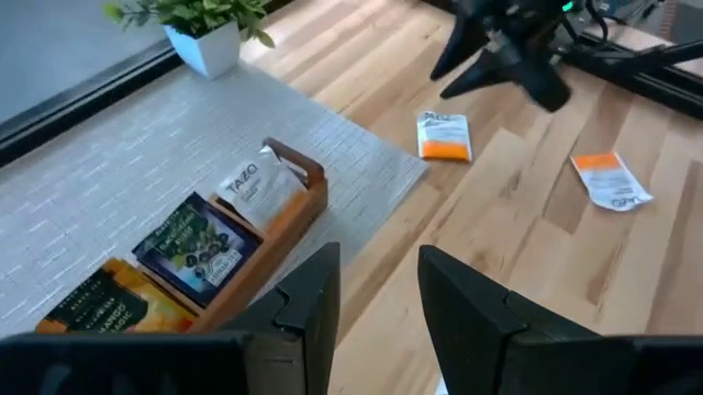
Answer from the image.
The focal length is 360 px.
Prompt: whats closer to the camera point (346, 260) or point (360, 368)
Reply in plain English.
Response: Point (360, 368) is in front.

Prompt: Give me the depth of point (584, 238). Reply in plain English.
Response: About 15.3 in.

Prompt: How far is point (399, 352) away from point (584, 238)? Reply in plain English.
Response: I get 9.7 in.

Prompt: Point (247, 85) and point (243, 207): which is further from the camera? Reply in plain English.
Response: I'd go with point (247, 85).

